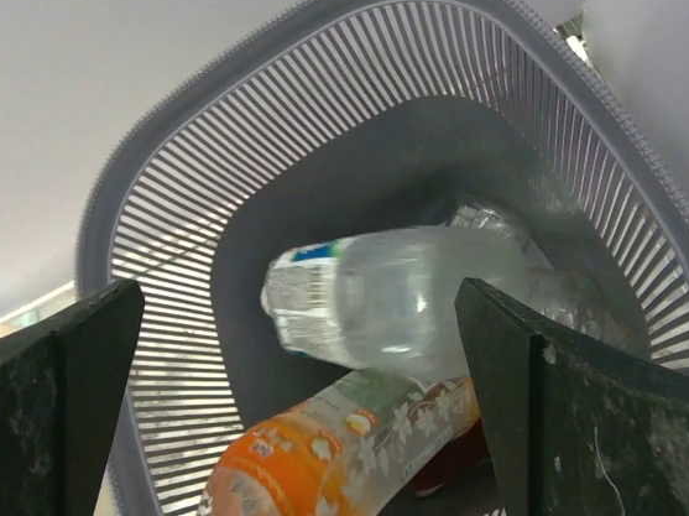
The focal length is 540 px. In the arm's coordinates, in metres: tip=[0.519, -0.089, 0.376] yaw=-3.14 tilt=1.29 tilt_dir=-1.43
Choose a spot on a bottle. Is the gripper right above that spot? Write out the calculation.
Bottle: pixel (325, 460)
Where the gripper would land: (420, 350)
Gap right in the image ≈ -0.033 m
Gap up in the image ≈ -0.048 m
Image right, in the arm's axes = (cos(yaw), sin(yaw)) = (cos(-3.14), sin(-3.14)) = (-1.000, -0.002)
Image up, in the arm's axes = (-sin(yaw), cos(yaw)) = (0.002, -1.000)
Move = gap right * image right + gap up * image up = -0.033 * (-1.000, -0.002) + (-0.048) * (0.002, -1.000) = (0.033, 0.048) m
New position = tip + move = (0.519, -0.089) + (0.033, 0.048) = (0.552, -0.041) m
Distance to move = sqrt(0.033^2 + 0.048^2) = 0.058 m
Lined up (within 0.02 m)? 0.058 >= 0.02, so no
